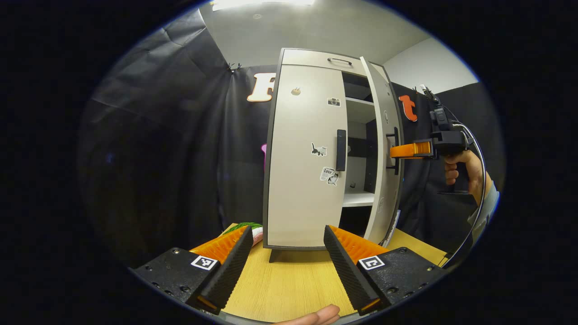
distance camera the spot at pixel (342, 133)
Answer: 41.1 centimetres
distance camera the spot at pixel (309, 150)
Answer: 44.6 centimetres
distance camera the spot at pixel (294, 66)
Answer: 45.0 centimetres
